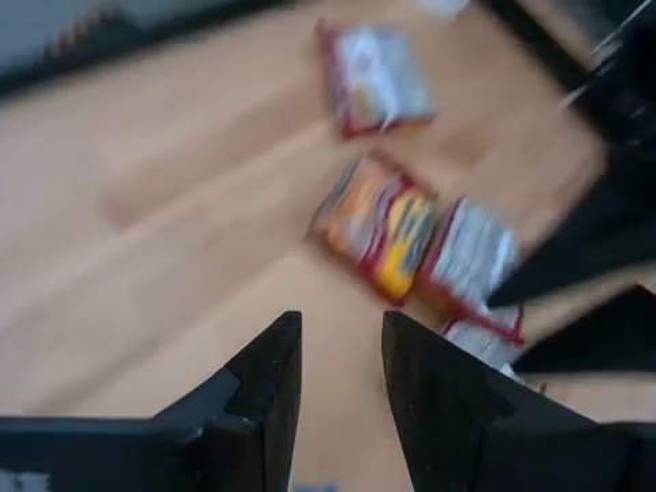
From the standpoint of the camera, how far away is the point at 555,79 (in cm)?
69.8

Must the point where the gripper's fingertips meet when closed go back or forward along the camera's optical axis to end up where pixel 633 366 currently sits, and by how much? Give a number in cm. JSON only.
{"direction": "forward", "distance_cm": 6.8}

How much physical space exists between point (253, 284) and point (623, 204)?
0.868 feet

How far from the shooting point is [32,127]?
342 millimetres

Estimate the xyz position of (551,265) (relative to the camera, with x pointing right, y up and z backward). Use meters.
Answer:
(0.084, -0.008, -0.173)

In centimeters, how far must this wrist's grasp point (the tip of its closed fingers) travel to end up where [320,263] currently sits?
29.3

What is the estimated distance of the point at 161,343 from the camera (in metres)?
0.319

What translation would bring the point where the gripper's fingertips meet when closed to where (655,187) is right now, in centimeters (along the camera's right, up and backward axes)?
(11.2, 4.1, -5.3)

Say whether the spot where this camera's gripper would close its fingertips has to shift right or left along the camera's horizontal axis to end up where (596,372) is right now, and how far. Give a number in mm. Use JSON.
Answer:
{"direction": "right", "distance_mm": 102}

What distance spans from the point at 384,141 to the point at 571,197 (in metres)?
0.277

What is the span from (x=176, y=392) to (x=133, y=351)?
43 mm

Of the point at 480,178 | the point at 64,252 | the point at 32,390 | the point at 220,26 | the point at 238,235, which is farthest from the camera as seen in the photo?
the point at 480,178

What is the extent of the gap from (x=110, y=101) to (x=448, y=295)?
34.7 centimetres

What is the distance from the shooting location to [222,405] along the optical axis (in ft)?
0.198

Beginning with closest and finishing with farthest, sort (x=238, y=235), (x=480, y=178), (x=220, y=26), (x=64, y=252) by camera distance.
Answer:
(x=64, y=252)
(x=238, y=235)
(x=220, y=26)
(x=480, y=178)

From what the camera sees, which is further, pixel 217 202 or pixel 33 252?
pixel 217 202

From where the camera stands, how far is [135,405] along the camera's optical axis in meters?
0.295

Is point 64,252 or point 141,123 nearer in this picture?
point 64,252

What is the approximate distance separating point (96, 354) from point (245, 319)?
0.111 m

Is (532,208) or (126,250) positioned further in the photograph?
(532,208)

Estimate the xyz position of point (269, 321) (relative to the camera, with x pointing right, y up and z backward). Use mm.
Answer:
(-48, -62, -361)

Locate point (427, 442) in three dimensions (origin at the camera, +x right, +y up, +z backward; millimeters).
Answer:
(17, -35, -78)

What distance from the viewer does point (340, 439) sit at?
345mm

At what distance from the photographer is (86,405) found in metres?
0.283

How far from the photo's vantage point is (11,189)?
317mm

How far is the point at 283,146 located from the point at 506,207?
27.6cm

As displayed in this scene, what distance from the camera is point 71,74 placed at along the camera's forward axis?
0.375 metres
